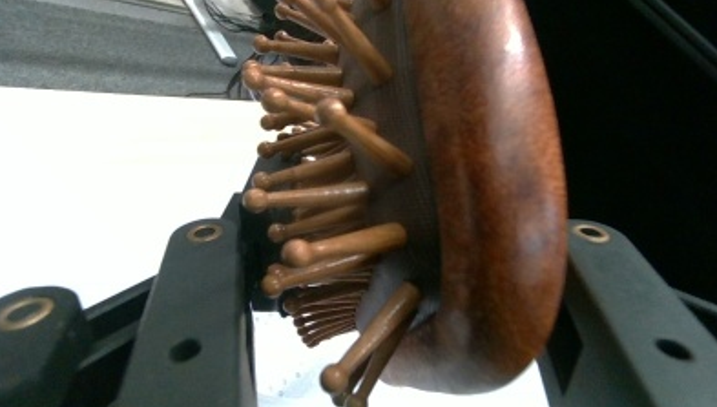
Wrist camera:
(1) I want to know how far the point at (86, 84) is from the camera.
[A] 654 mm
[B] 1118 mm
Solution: B
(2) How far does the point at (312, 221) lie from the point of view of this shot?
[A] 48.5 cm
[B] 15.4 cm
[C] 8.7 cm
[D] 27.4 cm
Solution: C
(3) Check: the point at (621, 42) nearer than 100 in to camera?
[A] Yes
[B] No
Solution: A
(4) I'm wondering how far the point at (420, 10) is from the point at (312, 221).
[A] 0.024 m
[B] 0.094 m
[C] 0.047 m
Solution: C
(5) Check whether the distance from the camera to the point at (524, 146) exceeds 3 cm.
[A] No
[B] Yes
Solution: B
